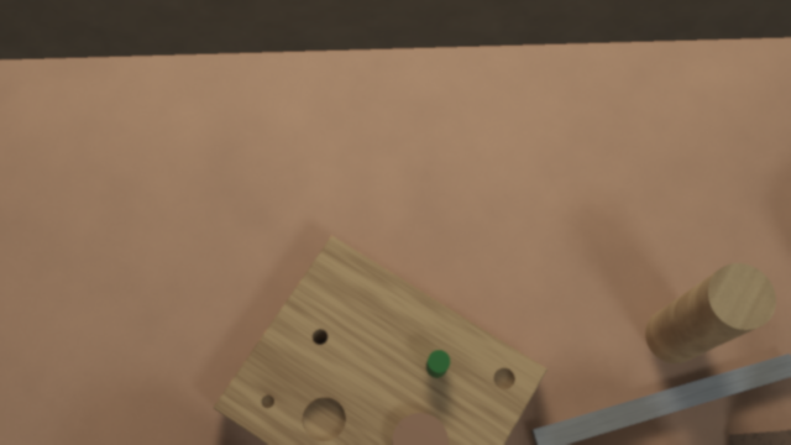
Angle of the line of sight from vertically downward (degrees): 18
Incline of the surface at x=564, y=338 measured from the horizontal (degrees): 0
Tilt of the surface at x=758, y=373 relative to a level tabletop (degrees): 0
